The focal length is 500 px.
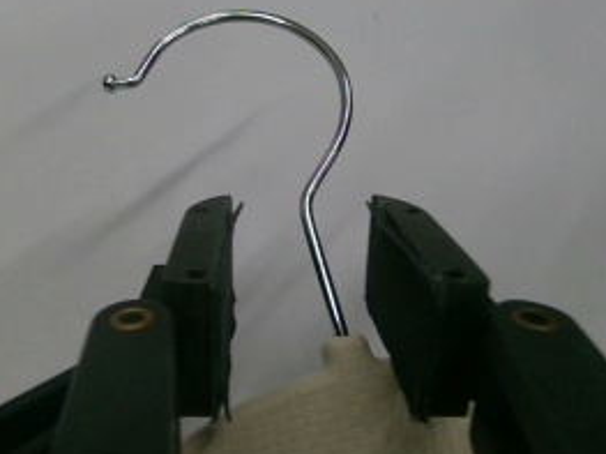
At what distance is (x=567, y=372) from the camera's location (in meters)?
0.063

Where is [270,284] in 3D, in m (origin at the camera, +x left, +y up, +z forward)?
(0.009, -0.016, 0.141)

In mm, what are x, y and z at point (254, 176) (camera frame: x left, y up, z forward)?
(15, 16, 155)

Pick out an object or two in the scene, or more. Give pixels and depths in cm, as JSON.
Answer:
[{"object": "thin metal hook", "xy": [332, 153], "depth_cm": 16.7}]

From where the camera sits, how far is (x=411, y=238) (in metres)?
0.087

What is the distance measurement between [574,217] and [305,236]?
3.89 inches

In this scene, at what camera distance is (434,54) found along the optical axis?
20.2 centimetres

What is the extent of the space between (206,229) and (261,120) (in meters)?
0.084

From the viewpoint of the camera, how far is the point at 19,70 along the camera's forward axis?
14.8 centimetres

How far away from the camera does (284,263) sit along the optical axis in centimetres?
14.5

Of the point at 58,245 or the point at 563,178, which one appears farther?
the point at 563,178

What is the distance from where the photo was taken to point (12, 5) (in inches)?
6.22

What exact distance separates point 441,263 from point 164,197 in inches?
3.55

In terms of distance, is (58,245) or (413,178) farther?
(413,178)

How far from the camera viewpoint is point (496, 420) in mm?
71

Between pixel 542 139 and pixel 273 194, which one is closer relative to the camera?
pixel 273 194

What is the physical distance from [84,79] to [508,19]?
7.06 inches

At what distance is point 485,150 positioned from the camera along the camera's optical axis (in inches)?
7.32
